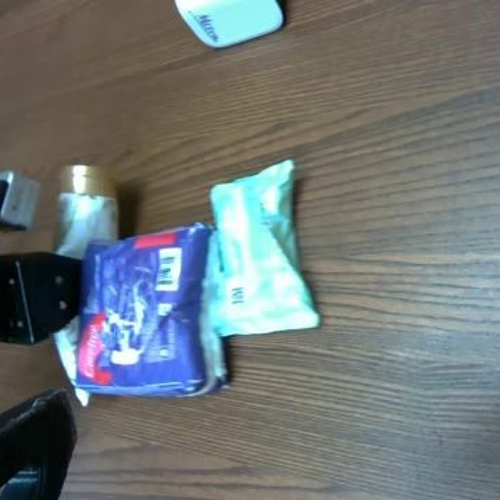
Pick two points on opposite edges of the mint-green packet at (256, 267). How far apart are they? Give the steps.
Actual span ~ 12.5 cm
Endpoints: (241, 177), (267, 332)
Span in the image = sqrt((267 - 241)**2 + (332 - 177)**2) = 157 px
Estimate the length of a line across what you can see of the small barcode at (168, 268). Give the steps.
Actual span ~ 3.2 cm
Endpoints: (167, 291), (170, 249)
Span in the image = sqrt((170 - 167)**2 + (291 - 249)**2) = 42 px
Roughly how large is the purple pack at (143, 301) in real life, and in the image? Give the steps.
Actual span ~ 12.2 cm
Endpoints: (140, 237), (149, 395)
Span in the image = sqrt((149 - 140)**2 + (395 - 237)**2) = 158 px
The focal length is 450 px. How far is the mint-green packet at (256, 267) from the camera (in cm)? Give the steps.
Depth = focal length * actual span / span in the image = 450 * 12.5 / 157 = 35.8 cm
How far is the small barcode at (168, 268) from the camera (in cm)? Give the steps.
Depth = focal length * actual span / span in the image = 450 * 3.2 / 42 = 34.3 cm
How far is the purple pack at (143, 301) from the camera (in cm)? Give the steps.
Depth = focal length * actual span / span in the image = 450 * 12.2 / 158 = 34.7 cm
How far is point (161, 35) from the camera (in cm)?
49.0
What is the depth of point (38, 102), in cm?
57.1
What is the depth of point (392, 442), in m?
0.303
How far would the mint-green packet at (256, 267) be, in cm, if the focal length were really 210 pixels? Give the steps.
Depth = focal length * actual span / span in the image = 210 * 12.5 / 157 = 16.7 cm
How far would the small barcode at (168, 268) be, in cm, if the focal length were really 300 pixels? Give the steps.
Depth = focal length * actual span / span in the image = 300 * 3.2 / 42 = 22.9 cm
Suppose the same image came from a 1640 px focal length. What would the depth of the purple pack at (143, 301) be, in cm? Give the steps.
Depth = focal length * actual span / span in the image = 1640 * 12.2 / 158 = 126.6 cm
